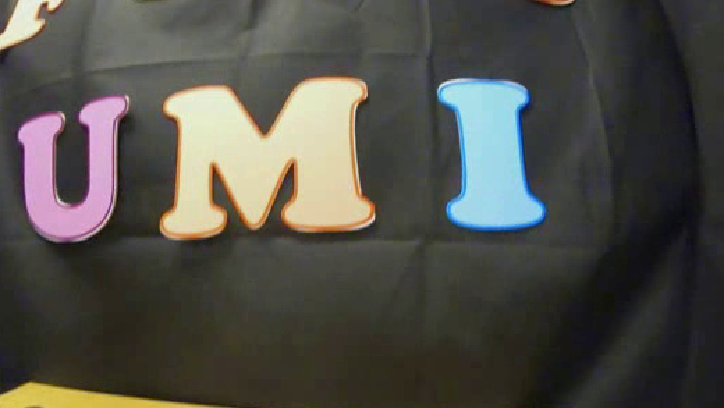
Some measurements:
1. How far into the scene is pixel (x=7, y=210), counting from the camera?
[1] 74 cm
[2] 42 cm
[1]
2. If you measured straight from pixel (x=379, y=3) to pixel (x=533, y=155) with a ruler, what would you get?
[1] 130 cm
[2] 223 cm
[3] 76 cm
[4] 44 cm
[4]
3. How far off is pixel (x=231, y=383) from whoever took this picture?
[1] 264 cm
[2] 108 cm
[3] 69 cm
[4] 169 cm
[3]
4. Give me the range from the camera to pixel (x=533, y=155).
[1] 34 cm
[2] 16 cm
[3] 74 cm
[3]
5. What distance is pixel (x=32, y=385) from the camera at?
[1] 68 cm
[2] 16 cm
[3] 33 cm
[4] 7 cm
[1]
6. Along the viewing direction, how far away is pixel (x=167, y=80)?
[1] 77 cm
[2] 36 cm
[1]
